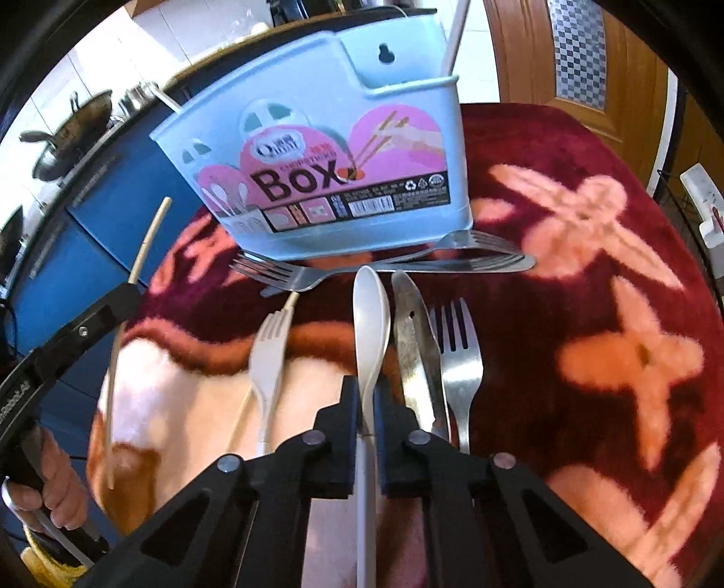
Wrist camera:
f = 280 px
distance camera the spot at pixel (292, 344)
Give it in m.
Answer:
about 0.15 m
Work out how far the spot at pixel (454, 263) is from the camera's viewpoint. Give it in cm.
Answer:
about 16 cm
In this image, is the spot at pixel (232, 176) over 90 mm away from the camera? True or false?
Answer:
true
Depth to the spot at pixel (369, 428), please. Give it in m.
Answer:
about 0.10 m
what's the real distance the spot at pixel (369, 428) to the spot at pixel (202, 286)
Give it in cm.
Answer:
about 21 cm
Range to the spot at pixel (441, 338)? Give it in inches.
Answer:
about 5 in
